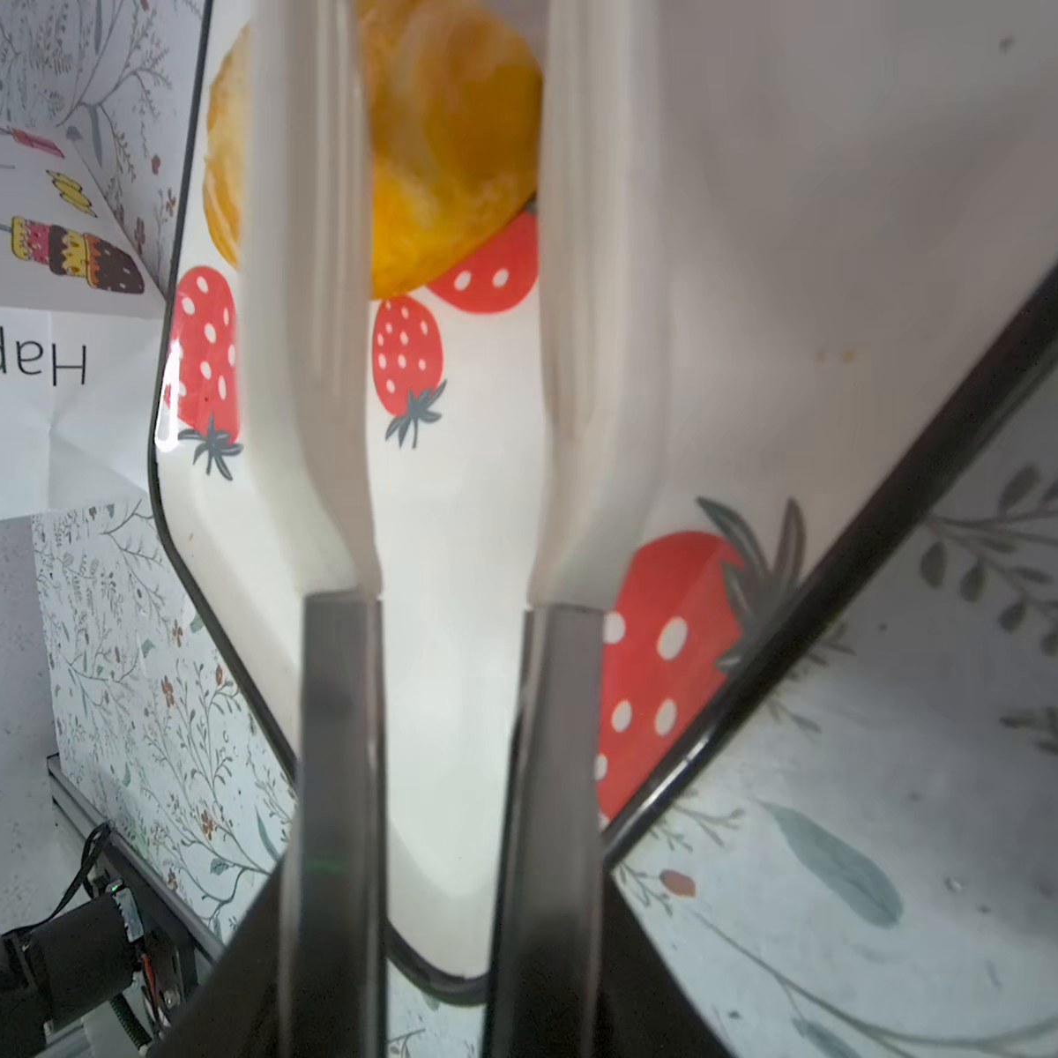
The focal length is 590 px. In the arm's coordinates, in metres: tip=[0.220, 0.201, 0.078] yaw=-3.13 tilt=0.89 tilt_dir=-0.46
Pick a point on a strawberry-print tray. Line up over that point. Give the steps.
Strawberry-print tray: pixel (874, 200)
Spot straight below the gripper: (621, 737)
Error right in the image ≈ 0.040 m
Error up in the image ≈ 0.098 m
Image right, in the arm's axes = (cos(yaw), sin(yaw)) = (cos(-3.13), sin(-3.13)) = (-1.000, -0.012)
Image up, in the arm's axes = (-sin(yaw), cos(yaw)) = (0.012, -1.000)
Move = error right * image right + error up * image up = 0.040 * (-1.000, -0.012) + 0.098 * (0.012, -1.000) = (-0.039, -0.098) m
Goal = tip + move = (0.220, 0.201) + (-0.039, -0.098) = (0.181, 0.103) m
Length of the move = sqrt((-0.039)^2 + (-0.098)^2) = 0.105 m
Lined up already (within 0.02 m)? 0.105 >= 0.02, so no
